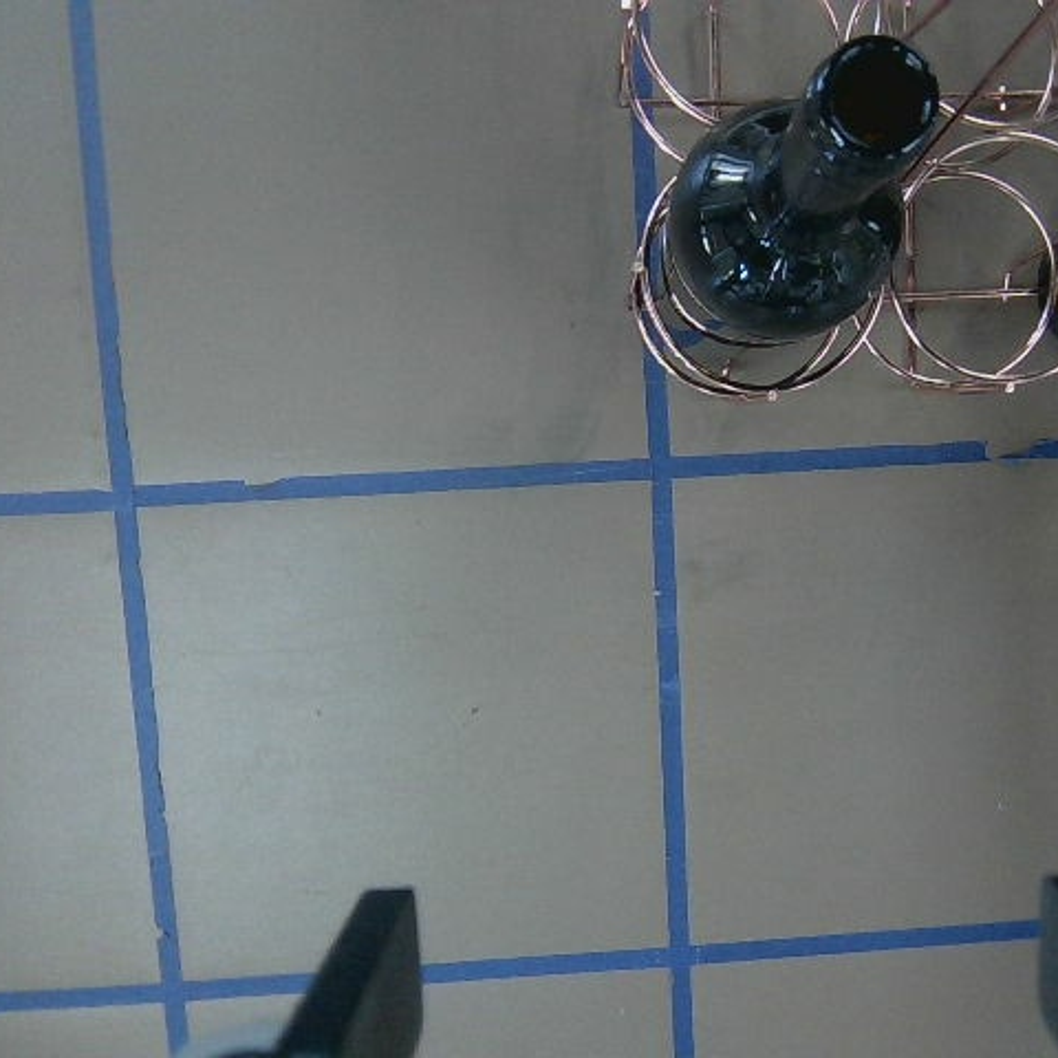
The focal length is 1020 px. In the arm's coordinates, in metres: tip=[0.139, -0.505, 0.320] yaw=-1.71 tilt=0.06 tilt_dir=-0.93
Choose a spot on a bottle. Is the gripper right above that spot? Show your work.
Bottle: at (785, 203)
Where the gripper would land: (646, 617)
Gap right in the picture ~ 0.031 m
Gap up in the picture ~ 0.139 m
Picture right, in the arm's axes = (cos(yaw), sin(yaw)) = (cos(-1.71), sin(-1.71)) = (-0.139, -0.990)
Picture up, in the arm's axes = (-sin(yaw), cos(yaw)) = (0.990, -0.139)
Move = gap right * picture right + gap up * picture up = 0.031 * (-0.139, -0.990) + 0.139 * (0.990, -0.139) = (0.133, -0.050) m
Goal = tip + move = (0.139, -0.505) + (0.133, -0.050) = (0.272, -0.555) m
Length of the move = sqrt(0.133**2 + (-0.050)**2) = 0.142 m
Lined up (within 0.02 m)? 0.142 >= 0.02, so no
